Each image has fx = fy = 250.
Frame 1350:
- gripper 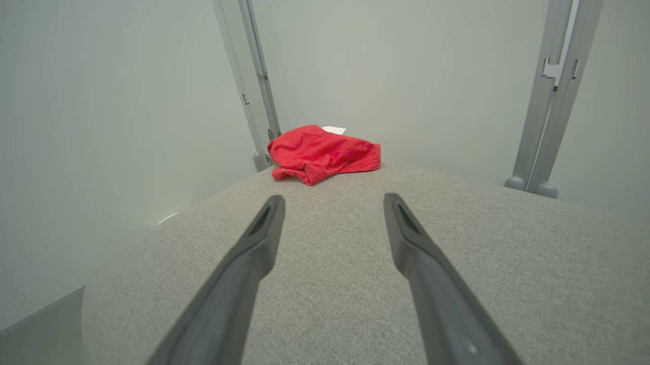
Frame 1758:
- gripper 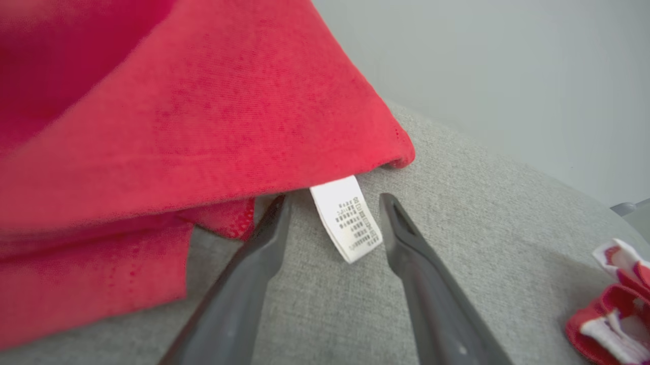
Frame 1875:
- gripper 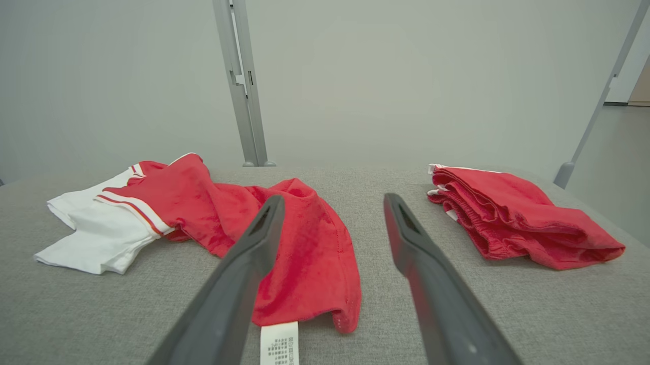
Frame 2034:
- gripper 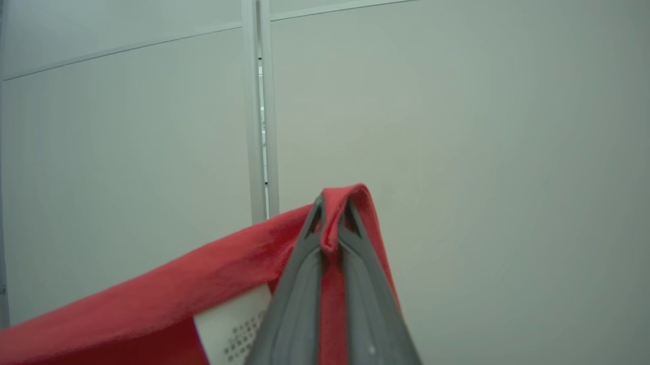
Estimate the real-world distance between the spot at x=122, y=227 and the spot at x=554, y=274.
46.0 inches

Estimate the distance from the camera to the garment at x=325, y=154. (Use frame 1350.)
18.7 inches

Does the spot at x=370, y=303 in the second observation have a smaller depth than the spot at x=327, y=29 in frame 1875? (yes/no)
Yes

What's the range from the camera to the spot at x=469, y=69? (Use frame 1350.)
22.6 inches

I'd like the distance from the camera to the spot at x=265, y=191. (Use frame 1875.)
11.4 inches

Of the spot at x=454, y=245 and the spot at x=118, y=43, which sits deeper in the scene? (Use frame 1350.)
The spot at x=118, y=43

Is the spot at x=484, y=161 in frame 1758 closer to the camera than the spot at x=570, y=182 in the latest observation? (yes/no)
Yes

